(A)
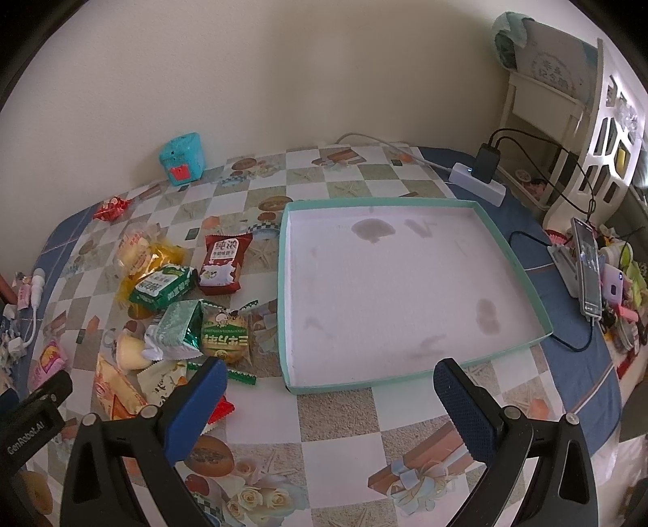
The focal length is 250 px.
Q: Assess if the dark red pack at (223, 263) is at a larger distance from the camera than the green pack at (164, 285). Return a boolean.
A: True
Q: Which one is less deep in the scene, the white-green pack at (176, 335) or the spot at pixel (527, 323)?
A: The white-green pack at (176, 335)
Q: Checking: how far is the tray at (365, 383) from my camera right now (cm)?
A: 19.7 centimetres
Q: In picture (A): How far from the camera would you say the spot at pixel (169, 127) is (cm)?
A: 37.4 centimetres
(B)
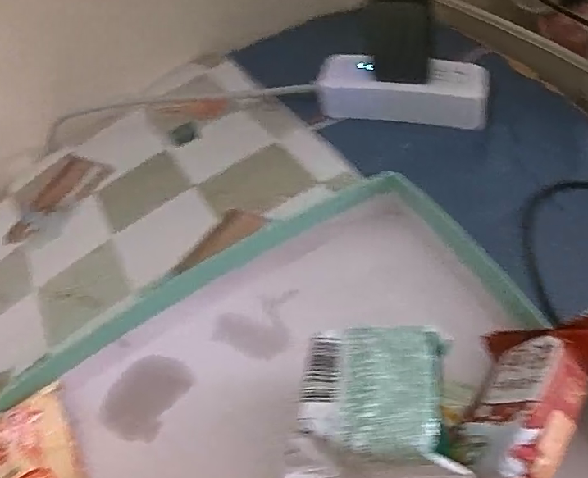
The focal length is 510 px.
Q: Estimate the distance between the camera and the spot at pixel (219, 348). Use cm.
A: 25.7 centimetres
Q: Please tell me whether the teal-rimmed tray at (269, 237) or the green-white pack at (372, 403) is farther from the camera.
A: The teal-rimmed tray
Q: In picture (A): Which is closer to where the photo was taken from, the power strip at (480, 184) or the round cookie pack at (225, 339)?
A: The round cookie pack
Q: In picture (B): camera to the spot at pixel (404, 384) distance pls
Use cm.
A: 17.8 centimetres
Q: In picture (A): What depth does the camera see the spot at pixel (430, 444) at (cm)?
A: 16.9 centimetres
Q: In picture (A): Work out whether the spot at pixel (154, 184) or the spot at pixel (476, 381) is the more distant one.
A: The spot at pixel (154, 184)
